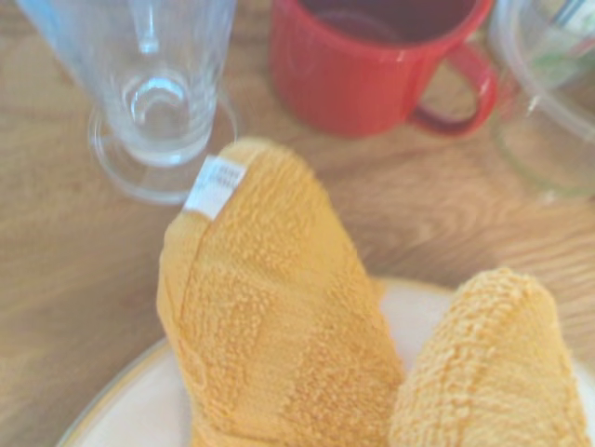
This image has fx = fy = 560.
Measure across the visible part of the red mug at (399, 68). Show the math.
True span ≈ 10.0 cm
Edges: (271, 68), (490, 68)
Apparent span = 490 − 271 = 219 px
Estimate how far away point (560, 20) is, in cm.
23.3
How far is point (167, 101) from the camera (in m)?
0.210
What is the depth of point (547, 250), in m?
0.275
